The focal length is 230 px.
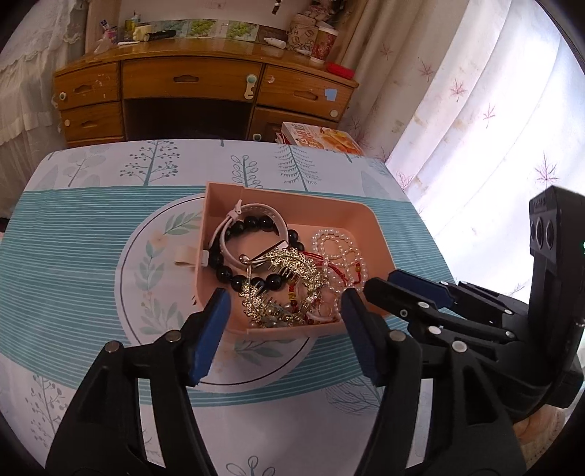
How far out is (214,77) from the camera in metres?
0.574

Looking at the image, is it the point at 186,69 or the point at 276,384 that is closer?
the point at 276,384

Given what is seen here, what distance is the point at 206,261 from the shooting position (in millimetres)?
169

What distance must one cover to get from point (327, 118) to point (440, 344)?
2.787 ft

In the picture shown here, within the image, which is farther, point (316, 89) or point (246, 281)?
point (316, 89)

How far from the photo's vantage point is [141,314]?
0.485 feet

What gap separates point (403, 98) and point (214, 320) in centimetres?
75.2

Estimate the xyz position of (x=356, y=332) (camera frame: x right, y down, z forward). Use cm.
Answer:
(3.1, 4.5, 8.9)

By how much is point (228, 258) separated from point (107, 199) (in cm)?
17.2

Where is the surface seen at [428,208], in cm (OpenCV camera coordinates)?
(34.0, -5.2, 46.4)

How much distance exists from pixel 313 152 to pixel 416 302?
30.5 centimetres

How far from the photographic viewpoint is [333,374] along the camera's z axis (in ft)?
0.533

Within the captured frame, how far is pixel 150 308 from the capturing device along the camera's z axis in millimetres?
154

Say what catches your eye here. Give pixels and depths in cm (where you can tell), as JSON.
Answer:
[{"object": "pink plastic tray", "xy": [366, 216], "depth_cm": 23.7}, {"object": "black bead bracelet", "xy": [256, 252]}, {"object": "gold rhinestone hair comb", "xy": [289, 270], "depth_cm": 19.0}, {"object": "white watch strap", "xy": [256, 210], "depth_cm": 21.6}, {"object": "tree-patterned blue tablecloth", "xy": [72, 257]}]

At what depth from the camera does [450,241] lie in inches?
15.60

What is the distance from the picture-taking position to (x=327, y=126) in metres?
0.799

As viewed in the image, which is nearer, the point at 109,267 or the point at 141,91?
the point at 109,267

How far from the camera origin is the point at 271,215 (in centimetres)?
21.8
